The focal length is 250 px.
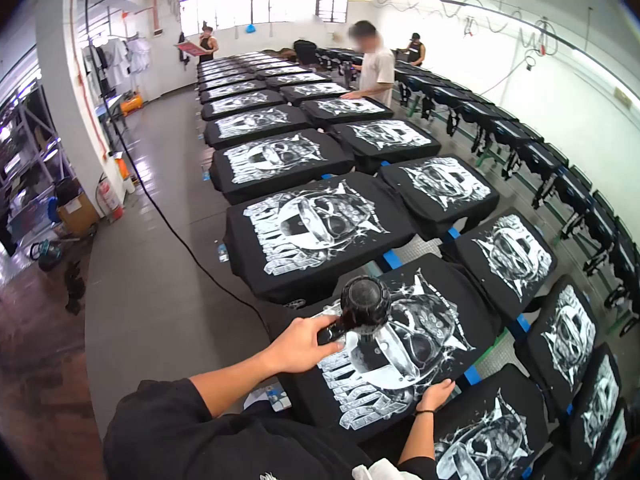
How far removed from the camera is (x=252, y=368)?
31.4cm

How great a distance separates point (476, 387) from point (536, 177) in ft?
8.343

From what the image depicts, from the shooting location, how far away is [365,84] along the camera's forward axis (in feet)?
5.803

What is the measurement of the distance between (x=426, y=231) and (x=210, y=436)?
0.979 meters

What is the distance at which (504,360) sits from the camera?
1.269m

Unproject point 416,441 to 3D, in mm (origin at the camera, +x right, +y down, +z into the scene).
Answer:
(211, 446, 375)

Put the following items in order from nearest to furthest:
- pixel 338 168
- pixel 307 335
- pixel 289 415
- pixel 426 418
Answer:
1. pixel 307 335
2. pixel 426 418
3. pixel 289 415
4. pixel 338 168

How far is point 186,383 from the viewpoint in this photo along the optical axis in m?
0.312

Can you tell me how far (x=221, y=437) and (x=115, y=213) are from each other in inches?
111.43

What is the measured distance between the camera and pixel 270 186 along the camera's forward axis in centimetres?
106.6

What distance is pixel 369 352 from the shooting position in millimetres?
603

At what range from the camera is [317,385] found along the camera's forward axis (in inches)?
21.09

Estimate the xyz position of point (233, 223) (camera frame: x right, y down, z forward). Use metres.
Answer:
(-0.321, -0.063, 0.880)

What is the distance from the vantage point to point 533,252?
0.843 meters

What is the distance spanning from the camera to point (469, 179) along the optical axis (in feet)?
3.743

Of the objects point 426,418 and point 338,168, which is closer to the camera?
point 426,418

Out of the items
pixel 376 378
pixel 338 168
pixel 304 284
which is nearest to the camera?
pixel 376 378

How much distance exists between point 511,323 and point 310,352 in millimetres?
823

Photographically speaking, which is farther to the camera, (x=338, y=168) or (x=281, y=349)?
(x=338, y=168)

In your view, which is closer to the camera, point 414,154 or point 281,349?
point 281,349

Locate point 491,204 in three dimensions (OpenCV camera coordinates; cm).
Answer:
(95.8, -20.1, 112.1)

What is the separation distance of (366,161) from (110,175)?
2.491m

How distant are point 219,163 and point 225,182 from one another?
0.189 m
